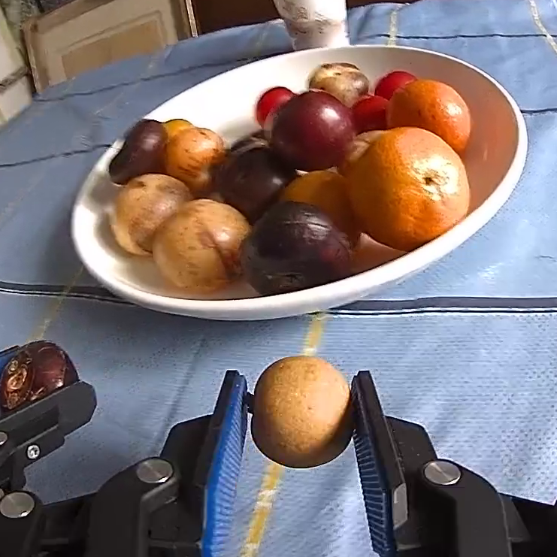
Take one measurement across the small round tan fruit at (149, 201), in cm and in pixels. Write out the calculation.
Physical size ≈ 4.3 cm
Edges: (118, 243), (170, 176)
Apparent size = sqrt((170 - 118)^2 + (243 - 176)^2) = 85 px
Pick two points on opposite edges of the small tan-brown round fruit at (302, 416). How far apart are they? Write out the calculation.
Physical size ≈ 2.8 cm
Edges: (302, 356), (302, 467)
Apparent size = 467 - 356 = 111 px
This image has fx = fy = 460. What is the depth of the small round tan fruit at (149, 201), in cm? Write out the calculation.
Depth = focal length * physical size / apparent size = 460 * 4.3 / 85 = 23.3 cm
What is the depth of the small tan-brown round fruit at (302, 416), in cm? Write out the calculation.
Depth = focal length * physical size / apparent size = 460 * 2.8 / 111 = 11.6 cm
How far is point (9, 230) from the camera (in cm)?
33.1
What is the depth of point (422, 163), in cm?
15.8
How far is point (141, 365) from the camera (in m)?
0.201
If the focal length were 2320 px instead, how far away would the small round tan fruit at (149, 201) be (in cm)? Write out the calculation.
Depth = focal length * physical size / apparent size = 2320 * 4.3 / 85 = 117.4 cm
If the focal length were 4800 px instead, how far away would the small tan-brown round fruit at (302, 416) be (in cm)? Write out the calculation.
Depth = focal length * physical size / apparent size = 4800 * 2.8 / 111 = 121.1 cm
